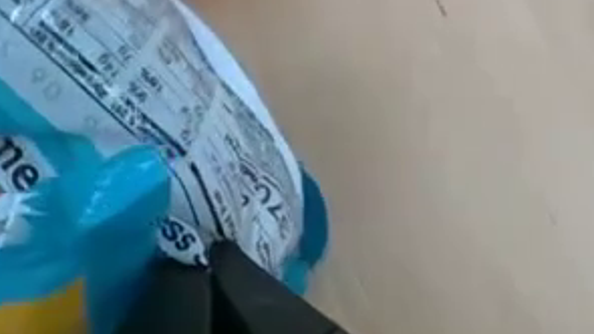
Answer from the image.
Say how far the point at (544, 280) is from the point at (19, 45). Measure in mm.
About 185 mm
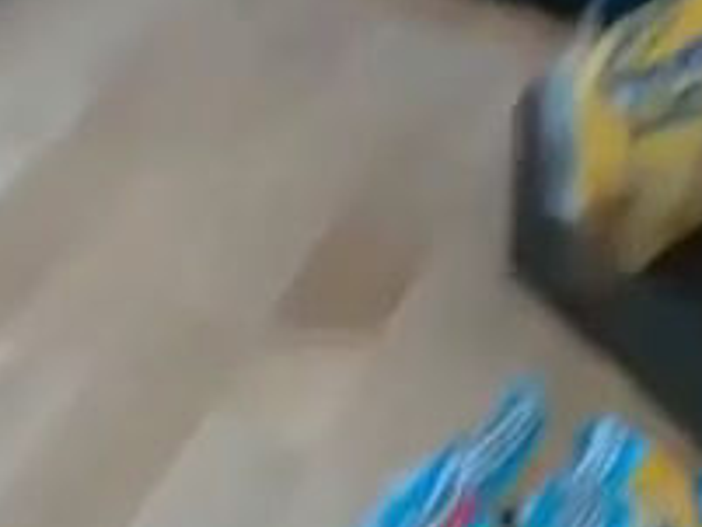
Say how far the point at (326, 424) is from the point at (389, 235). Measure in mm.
About 120 mm
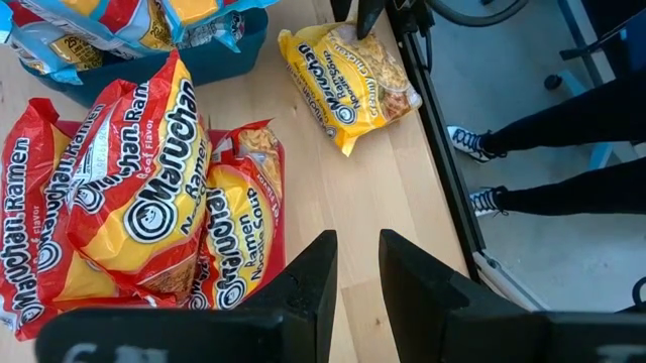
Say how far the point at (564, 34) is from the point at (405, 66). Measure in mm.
About 1987 mm
